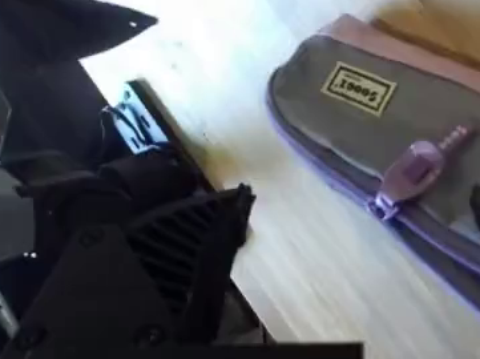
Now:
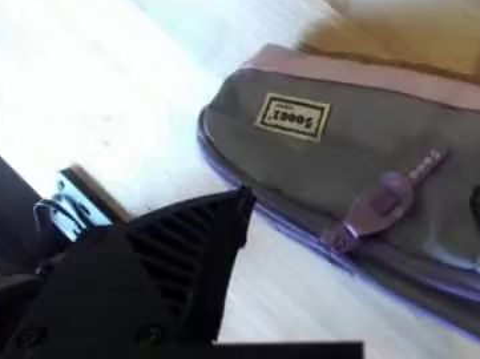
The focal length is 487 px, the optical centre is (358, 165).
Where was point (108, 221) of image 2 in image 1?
[164, 136]
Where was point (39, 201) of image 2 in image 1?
[105, 107]
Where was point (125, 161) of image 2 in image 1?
[189, 87]
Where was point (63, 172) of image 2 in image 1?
[130, 83]
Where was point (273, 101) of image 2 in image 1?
[342, 70]
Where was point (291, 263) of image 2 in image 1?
[325, 214]
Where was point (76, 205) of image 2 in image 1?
[138, 116]
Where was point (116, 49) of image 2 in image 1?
out of view
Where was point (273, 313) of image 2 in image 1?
[299, 252]
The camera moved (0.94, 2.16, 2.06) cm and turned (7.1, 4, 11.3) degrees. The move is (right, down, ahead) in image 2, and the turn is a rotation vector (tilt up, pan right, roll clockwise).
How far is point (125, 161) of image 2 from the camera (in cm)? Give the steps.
In image 1: (189, 87)
Lens distortion: small
Corrected for the turn = (189, 87) rotated by (-7.1, -4, -11.3) degrees = (145, 185)
Shift in y = 185 − 161 = 24 px
Pixels from centre = 185 − 165 = 20 px
Depth = (focal length × move down − pixels from centre × move ahead) / shift = (487 × 2.16 − 20 × 2.06) / 24 = (1051.92 − 41.2) / 24 = 1010.72 / 24 = 42.1 cm
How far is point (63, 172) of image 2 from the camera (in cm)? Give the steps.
In image 1: (130, 83)
Lens distortion: small
Corrected for the turn = (130, 83) rotated by (-7.1, -4, -11.3) degrees = (83, 193)
Shift in y = 193 − 172 = 21 px
Pixels from centre = 193 − 165 = 28 px
Depth = (focal length × move down − pixels from centre × move ahead) / shift = (487 × 2.16 − 28 × 2.06) / 21 = (1051.92 − 57.68) / 21 = 994.24 / 21 = 47.3 cm
